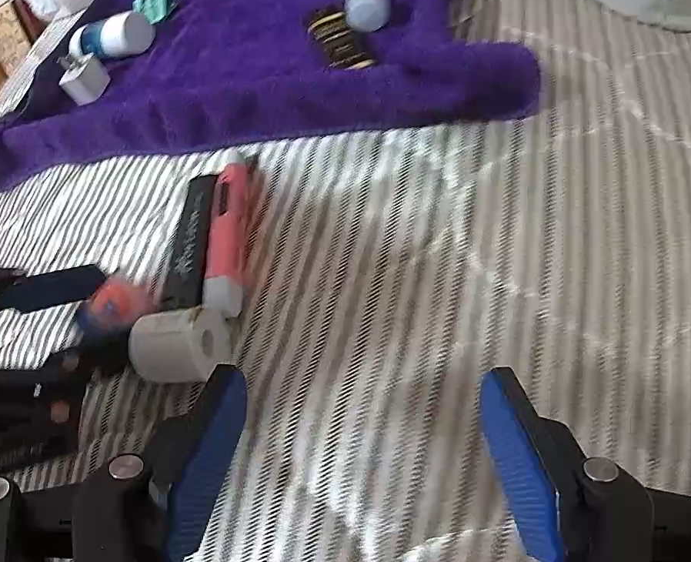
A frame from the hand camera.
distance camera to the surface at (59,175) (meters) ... 0.292
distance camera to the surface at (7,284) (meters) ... 0.184
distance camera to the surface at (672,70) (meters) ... 0.186
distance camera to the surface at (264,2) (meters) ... 0.295
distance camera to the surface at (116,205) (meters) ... 0.255
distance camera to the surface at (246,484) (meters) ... 0.164
